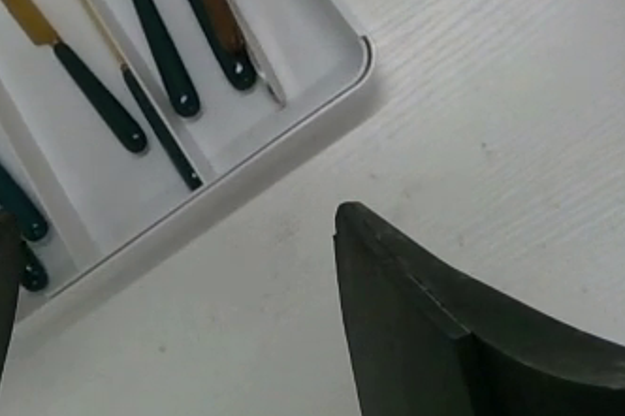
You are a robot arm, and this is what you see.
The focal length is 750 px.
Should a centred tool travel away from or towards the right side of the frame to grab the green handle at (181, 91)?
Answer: away from
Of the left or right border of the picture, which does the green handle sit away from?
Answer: right
